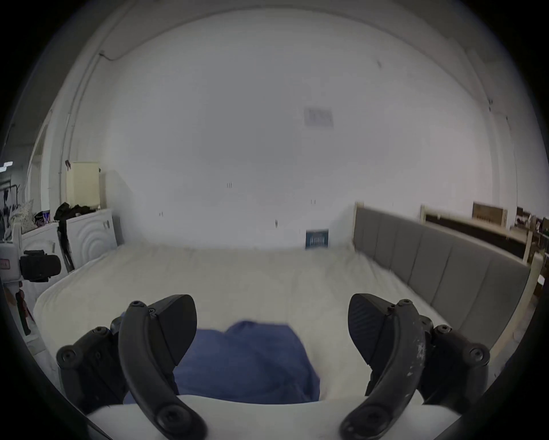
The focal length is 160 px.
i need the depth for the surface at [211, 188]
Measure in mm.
1143 mm, roughly.

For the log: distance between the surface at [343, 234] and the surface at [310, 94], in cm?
It comes to 114.7 cm.

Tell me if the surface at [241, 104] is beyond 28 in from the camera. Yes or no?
Yes.

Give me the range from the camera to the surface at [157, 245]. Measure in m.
Close to 1.116 m.

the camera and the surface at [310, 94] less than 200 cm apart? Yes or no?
Yes.

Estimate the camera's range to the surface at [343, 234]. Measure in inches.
47.9 in from the camera.

